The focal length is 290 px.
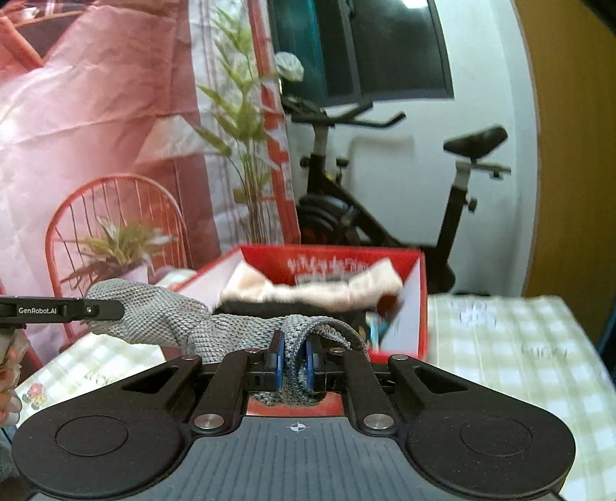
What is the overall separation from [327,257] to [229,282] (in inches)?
6.09

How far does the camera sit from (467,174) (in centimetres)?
81.3

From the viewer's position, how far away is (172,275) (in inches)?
29.67

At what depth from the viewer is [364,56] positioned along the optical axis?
117.9 cm

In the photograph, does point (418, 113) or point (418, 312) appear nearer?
point (418, 312)

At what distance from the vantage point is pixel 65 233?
0.506 m

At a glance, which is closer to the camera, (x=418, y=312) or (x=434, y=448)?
(x=434, y=448)

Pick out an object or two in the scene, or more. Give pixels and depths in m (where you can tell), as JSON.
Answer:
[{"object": "exercise bike", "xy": [352, 207], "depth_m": 1.145}, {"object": "green-and-white checked cloth", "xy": [519, 347], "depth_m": 0.330}, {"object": "red box", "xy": [419, 308], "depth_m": 0.270}, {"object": "sock", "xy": [161, 315]}, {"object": "red wire chair", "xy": [115, 215]}]

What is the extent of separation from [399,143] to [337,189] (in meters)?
0.394

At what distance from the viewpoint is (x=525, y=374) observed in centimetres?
27.9

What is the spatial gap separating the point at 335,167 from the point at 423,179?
1.355ft

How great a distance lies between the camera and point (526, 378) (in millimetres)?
272

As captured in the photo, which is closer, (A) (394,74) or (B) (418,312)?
(B) (418,312)

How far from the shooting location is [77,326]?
1.824 feet

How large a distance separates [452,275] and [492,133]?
0.576m

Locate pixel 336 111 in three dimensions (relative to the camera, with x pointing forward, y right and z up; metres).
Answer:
(1.286, 0.209, 0.794)

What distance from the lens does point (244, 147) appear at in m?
0.909

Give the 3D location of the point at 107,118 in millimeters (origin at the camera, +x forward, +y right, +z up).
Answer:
(527, -463, 372)
